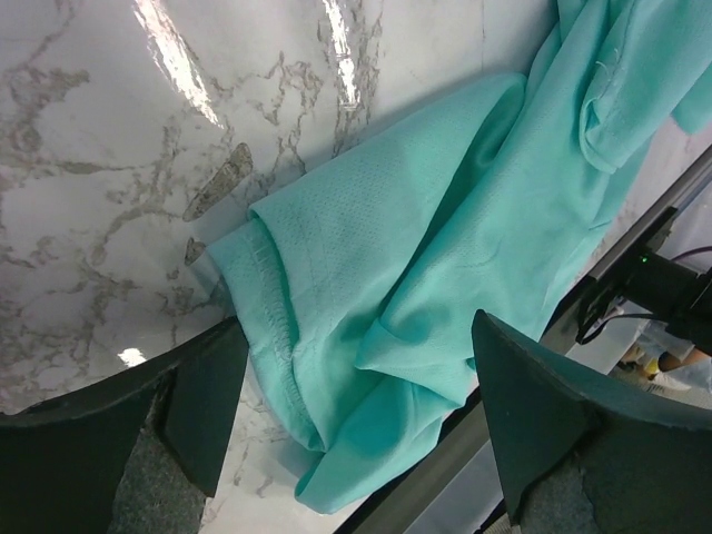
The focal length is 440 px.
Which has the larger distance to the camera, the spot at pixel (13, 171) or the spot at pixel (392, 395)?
The spot at pixel (392, 395) lies farther out.

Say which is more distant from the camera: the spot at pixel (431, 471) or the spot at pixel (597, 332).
The farther one is the spot at pixel (597, 332).

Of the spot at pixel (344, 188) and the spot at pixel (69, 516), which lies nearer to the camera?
The spot at pixel (69, 516) is nearer the lens.

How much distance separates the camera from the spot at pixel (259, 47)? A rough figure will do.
11 cm or so.

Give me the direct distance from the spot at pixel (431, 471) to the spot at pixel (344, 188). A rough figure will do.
Around 35 cm, point to point.

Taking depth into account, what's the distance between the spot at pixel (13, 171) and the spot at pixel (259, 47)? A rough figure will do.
They're about 6 cm apart.

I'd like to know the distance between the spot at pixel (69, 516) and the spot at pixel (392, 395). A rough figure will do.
16 cm or so.

